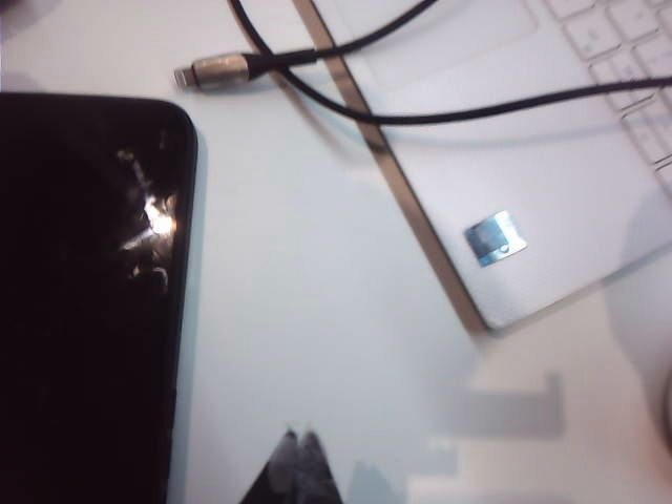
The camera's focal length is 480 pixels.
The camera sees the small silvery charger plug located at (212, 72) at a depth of 17.0 centimeters.
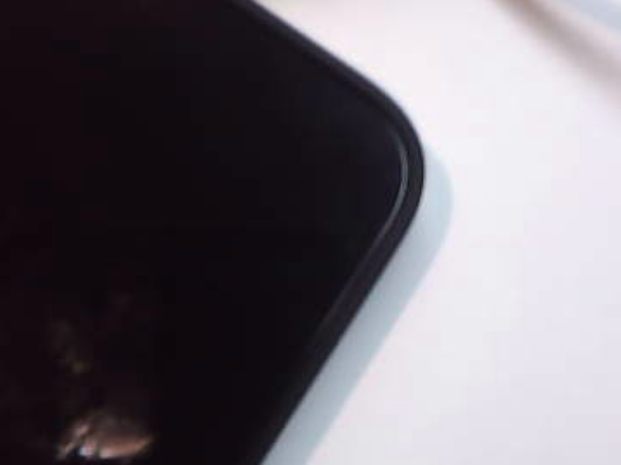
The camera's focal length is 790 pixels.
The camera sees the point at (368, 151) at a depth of 10.9 centimeters.
